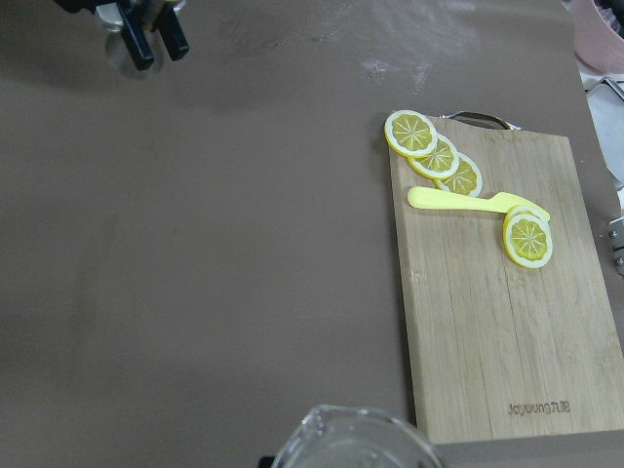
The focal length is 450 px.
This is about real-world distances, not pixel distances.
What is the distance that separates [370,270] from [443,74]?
27.7 centimetres

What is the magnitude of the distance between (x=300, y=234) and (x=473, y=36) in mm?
379

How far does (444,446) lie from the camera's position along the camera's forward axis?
0.40m

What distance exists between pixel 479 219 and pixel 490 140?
0.10 metres

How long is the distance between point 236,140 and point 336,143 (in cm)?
10.5

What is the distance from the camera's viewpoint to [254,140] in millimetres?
444

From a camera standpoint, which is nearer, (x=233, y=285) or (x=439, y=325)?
(x=233, y=285)

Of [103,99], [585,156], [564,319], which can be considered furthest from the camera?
[585,156]

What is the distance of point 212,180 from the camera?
0.42 m

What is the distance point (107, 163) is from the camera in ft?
1.29

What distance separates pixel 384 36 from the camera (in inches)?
21.35

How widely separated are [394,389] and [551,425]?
15.3 cm

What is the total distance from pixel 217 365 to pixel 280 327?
0.06 m

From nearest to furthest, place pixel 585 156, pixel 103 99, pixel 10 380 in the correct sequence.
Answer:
pixel 10 380
pixel 103 99
pixel 585 156

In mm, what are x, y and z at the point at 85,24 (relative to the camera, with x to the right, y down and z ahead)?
(-219, -200, 432)

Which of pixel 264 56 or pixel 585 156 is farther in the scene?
pixel 585 156

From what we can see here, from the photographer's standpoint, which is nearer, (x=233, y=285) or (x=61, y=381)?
(x=61, y=381)

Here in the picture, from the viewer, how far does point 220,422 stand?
0.35 meters

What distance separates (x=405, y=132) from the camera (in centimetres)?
47.1

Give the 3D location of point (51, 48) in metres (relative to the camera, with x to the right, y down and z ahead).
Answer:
(-0.241, -0.170, 0.414)

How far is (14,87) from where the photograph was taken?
0.39 m

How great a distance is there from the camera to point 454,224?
0.46 meters

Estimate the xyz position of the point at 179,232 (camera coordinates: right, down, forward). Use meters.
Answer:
(-0.116, 0.000, 0.391)
